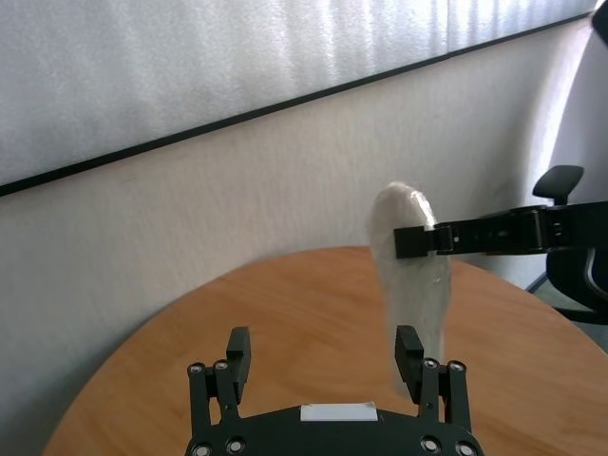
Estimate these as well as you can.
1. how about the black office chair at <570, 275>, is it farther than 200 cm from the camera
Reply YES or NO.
NO
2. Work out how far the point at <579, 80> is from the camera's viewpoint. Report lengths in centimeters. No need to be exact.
111
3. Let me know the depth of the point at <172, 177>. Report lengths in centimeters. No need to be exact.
54
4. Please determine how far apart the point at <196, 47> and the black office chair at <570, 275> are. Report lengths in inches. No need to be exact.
41
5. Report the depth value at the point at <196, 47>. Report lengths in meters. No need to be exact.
0.49
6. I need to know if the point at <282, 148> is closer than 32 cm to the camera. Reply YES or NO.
NO
